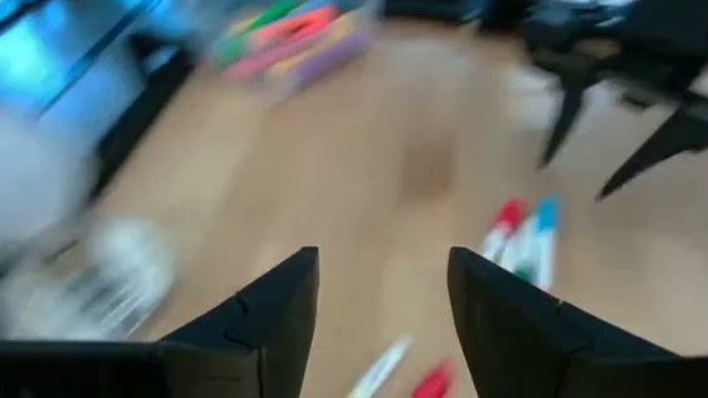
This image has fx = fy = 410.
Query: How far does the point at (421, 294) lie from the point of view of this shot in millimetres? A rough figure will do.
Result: 285 mm
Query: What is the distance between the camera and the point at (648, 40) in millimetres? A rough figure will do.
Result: 269 mm
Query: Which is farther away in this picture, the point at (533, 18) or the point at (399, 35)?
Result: the point at (399, 35)
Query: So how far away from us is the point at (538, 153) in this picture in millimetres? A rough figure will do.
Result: 381 mm
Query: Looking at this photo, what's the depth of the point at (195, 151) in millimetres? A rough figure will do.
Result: 366 mm
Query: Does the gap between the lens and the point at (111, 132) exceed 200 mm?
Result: yes
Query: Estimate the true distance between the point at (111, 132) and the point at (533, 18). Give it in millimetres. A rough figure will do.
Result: 372 mm
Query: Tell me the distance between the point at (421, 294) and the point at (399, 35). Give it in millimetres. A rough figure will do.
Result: 351 mm
